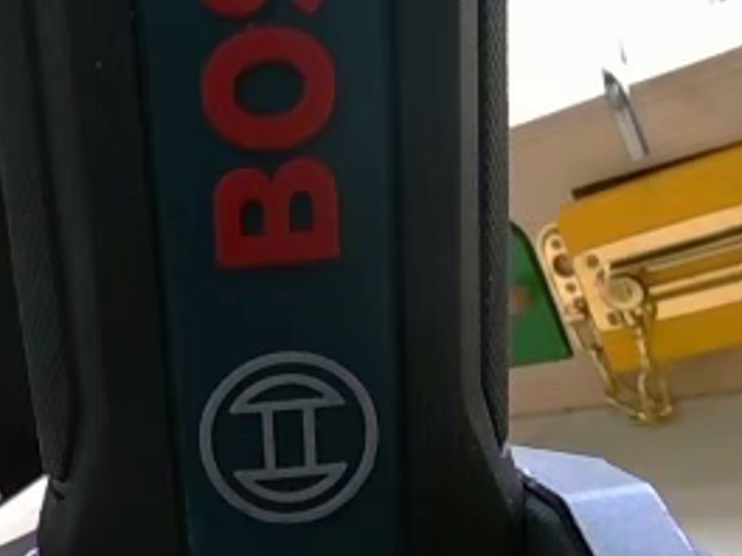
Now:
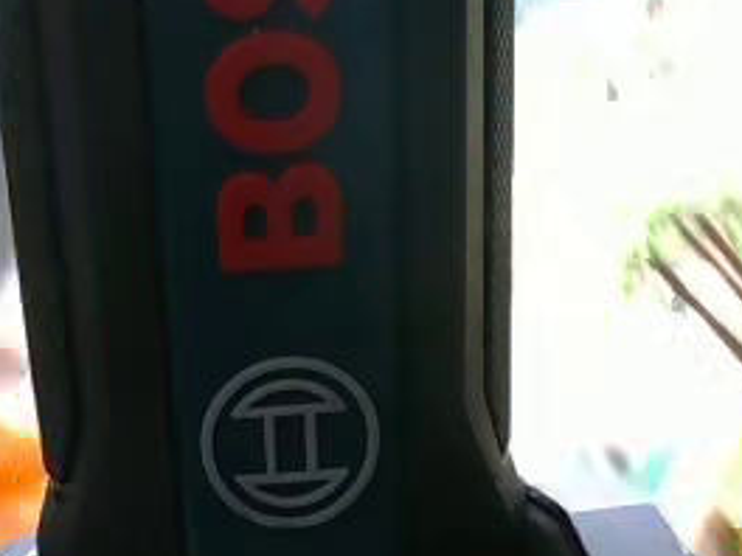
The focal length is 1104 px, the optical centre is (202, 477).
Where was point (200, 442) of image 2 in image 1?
moved
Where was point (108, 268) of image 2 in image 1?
on the gripper
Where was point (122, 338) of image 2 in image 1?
on the gripper
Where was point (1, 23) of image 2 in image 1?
on the gripper
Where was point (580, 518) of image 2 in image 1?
on the gripper
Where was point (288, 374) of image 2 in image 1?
moved
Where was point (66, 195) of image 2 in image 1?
on the gripper
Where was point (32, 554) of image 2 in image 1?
on the gripper
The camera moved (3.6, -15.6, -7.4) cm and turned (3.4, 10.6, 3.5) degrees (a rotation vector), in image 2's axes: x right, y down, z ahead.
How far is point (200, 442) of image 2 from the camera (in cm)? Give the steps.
Same point in image 1: it moved, so can't triangulate
Estimated depth ≈ 7.2 cm
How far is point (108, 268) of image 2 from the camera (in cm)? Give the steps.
Same point in image 1: it moves with the camera, so can't triangulate
Estimated depth ≈ 6.9 cm
